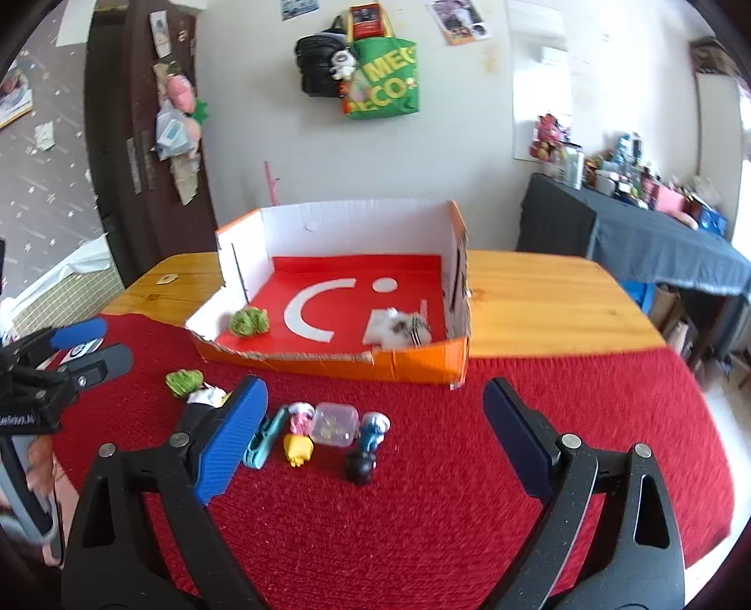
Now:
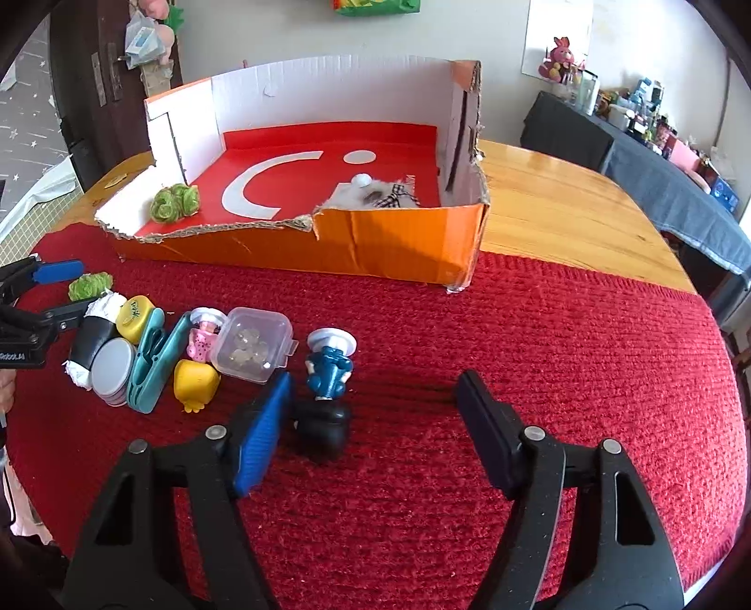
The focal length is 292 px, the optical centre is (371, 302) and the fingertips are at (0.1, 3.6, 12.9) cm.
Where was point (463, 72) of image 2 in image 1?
[457, 215]
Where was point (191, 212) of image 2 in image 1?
[264, 330]
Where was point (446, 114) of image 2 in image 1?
[447, 245]
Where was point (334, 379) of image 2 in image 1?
[371, 440]
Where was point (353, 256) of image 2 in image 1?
[392, 372]
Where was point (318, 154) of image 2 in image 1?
[352, 282]
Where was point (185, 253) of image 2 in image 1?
[274, 366]
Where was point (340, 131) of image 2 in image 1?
[367, 261]
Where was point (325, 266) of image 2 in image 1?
[373, 377]
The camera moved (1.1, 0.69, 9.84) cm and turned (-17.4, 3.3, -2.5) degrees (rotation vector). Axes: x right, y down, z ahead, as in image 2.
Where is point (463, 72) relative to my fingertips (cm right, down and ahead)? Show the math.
Same point in image 1: (457, 215)
Lens distortion: too large to triangulate
Estimated depth ~ 15.0 cm
Right of the camera ~ 6.5 cm
Down from the camera ~ -16.3 cm
Offset = (right, down, depth) - fingertips = (6.5, -16.3, 15.0) - (0.1, 3.6, 12.9) = (6.4, -19.9, 2.1) cm
Would the fingertips close on that exact spot? no
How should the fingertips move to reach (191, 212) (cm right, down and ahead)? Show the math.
Same point in image 1: (264, 330)
Lens distortion: too large to triangulate
Estimated depth ~ 19.8 cm
Right of the camera ~ -14.8 cm
Down from the camera ~ -7.4 cm
Offset = (right, down, depth) - fingertips = (-14.8, -7.4, 19.8) - (0.1, 3.6, 12.9) = (-14.9, -11.0, 6.9) cm
Would the fingertips close on that exact spot? no
